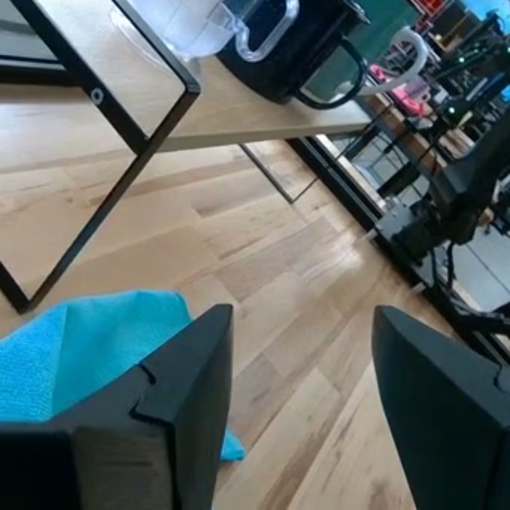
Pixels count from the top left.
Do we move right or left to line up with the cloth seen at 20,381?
I'm going with left.
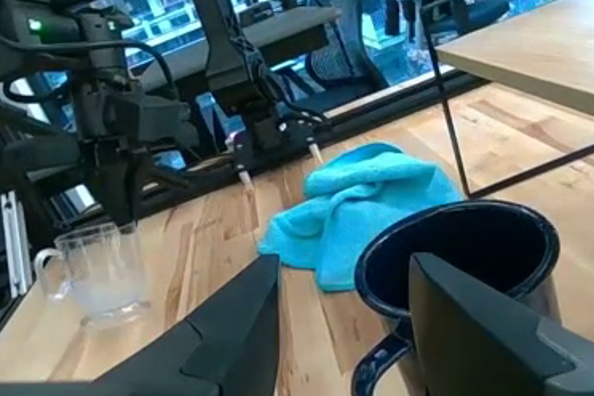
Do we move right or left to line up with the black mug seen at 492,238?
I'm going with right.
